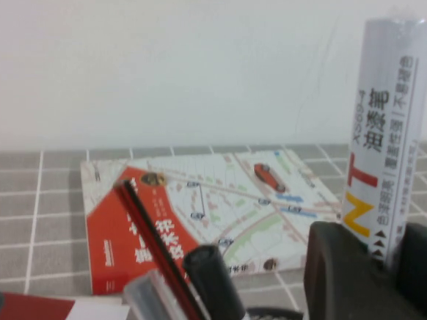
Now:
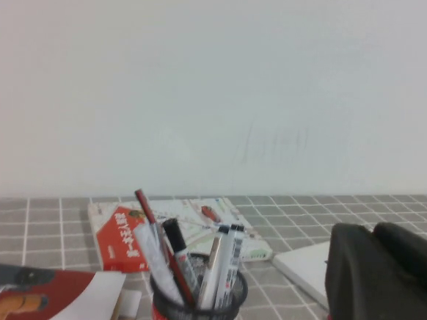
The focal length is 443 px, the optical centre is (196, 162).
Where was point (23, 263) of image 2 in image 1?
out of view
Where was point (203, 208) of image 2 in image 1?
[257, 167]
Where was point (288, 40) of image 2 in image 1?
out of view
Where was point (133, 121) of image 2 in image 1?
[147, 30]
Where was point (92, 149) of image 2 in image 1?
[84, 77]
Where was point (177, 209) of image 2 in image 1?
[218, 170]
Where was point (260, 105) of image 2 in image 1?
[350, 1]
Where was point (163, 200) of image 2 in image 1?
[195, 154]
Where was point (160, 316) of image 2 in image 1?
out of view
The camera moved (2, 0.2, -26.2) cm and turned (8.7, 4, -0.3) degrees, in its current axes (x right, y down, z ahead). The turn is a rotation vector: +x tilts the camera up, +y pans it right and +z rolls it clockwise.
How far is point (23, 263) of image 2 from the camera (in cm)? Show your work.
Same point in image 1: out of view, so can't triangulate
Estimated depth ≈ 56.8 cm
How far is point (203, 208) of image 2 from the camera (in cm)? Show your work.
Same point in image 1: (257, 167)
Lens distortion: small
Corrected for the turn = (257, 167) rotated by (-8.7, -4, 0.3) degrees = (226, 235)
Disparity in y = 235 - 208 = 27 px
Pixels from centre = 235 - 162 = 73 px
Depth = (focal length · move down - pixels from centre · move ahead) / disparity = (443 · 0.2 - 73 · (-26.2)) / 27 = (88.6 - (-1912.6)) / 27 = 2001.2 / 27 = 74.1 cm
